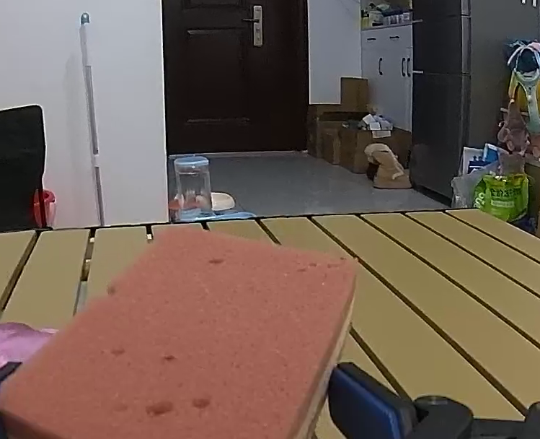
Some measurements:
Work out how far point (381, 434) is from the camera's viewpoint. Answer in metres. -> 0.10m
Check if point (509, 229) is closer to camera than point (514, 29). Return a boolean. -> true
What's the camera's distance to point (441, 186), in metres? -> 2.76m
Give the depth of point (326, 107) relative to the camera. Answer in metres. -> 4.15m
depth of point (437, 100)
Answer in metres. -> 2.73m
Let me check the distance from point (441, 186) to point (514, 29). Answer in metres. -> 0.93m
